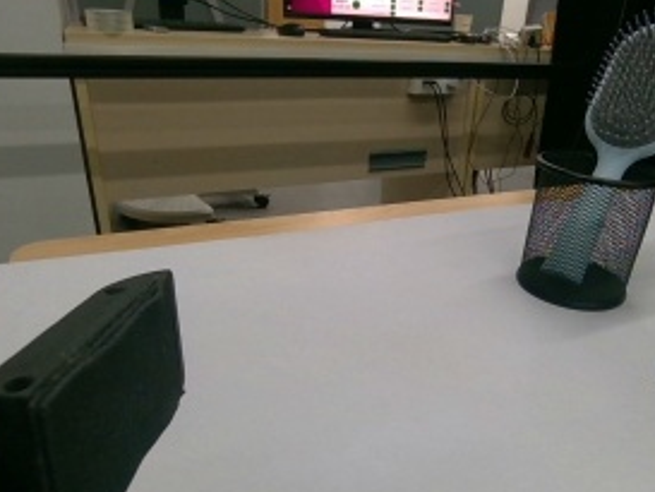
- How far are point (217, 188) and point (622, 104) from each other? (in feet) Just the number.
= 4.1
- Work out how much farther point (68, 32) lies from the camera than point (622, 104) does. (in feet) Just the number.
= 2.7
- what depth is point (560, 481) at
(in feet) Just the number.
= 0.7
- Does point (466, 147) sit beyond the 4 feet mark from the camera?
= yep
